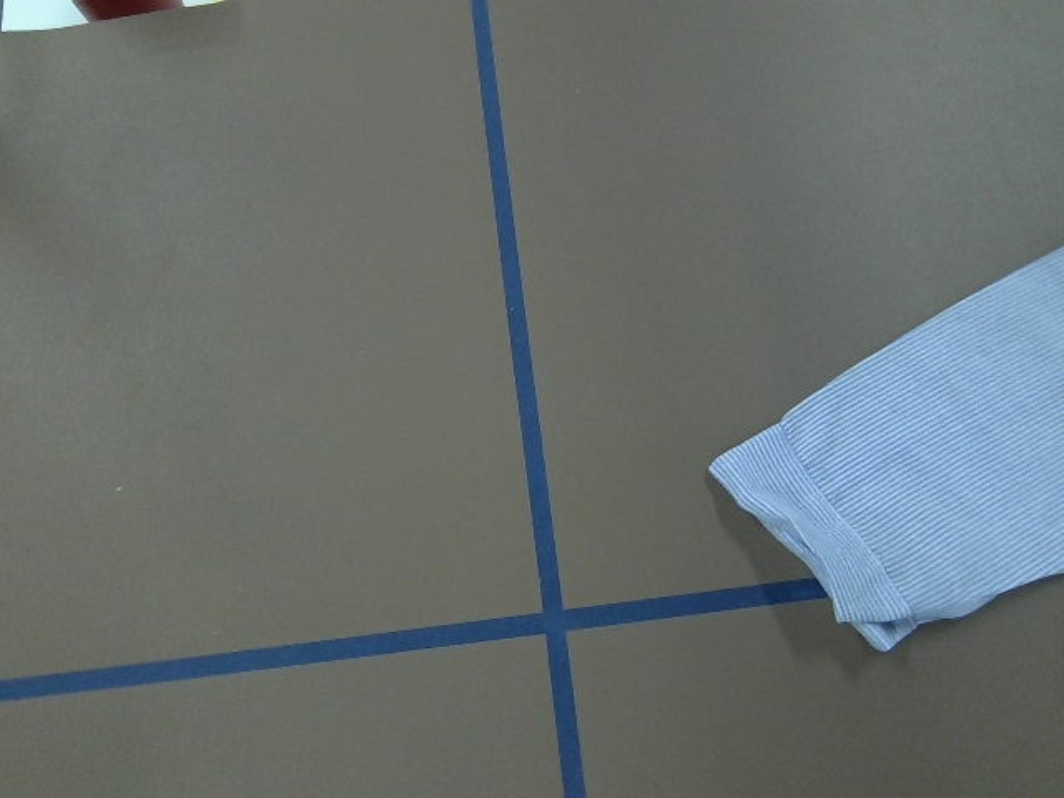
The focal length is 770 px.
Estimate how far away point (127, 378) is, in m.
0.423
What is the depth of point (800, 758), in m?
0.354
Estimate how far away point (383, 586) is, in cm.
38.5
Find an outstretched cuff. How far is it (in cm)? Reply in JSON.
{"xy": [832, 532], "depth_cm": 36.8}
